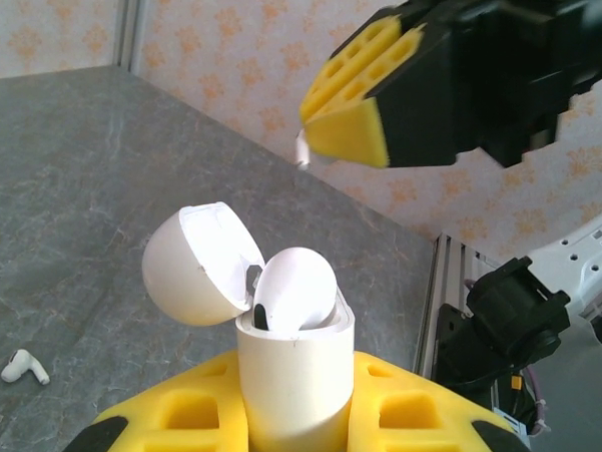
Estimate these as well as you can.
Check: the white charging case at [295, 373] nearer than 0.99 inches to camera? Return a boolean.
false
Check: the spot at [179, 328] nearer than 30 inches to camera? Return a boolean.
true
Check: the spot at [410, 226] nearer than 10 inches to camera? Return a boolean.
false
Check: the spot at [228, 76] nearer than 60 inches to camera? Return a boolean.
true
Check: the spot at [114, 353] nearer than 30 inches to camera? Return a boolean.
true
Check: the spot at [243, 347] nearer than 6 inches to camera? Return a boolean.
true
